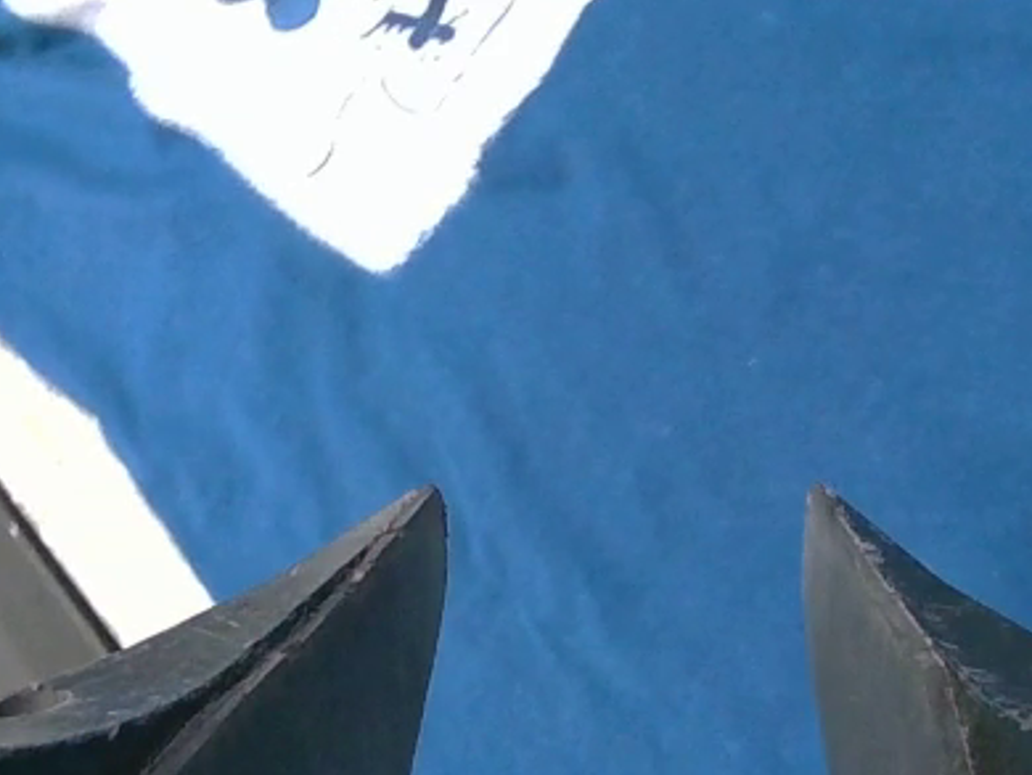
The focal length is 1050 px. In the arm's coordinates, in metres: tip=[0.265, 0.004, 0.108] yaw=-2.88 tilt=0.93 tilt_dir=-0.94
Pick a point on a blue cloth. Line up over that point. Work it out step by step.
Blue cloth: at (1001, 175)
Spot straight below the gripper: (822, 461)
Offset right in the image ≈ 0.038 m
Offset up in the image ≈ 0.061 m
Image right, in the arm's axes = (cos(yaw), sin(yaw)) = (cos(-2.88), sin(-2.88)) = (-0.966, -0.259)
Image up, in the arm's axes = (-sin(yaw), cos(yaw)) = (0.259, -0.966)
Move = offset right × image right + offset up × image up = 0.038 × (-0.966, -0.259) + 0.061 × (0.259, -0.966) = (-0.021, -0.069) m
Target = tip + move = (0.265, 0.004) + (-0.021, -0.069) = (0.244, -0.065) m
Length of the move = √((-0.021)² + (-0.069)²) = 0.072 m
Lined up already (within 0.02 m)? 0.072 ≥ 0.02, so no
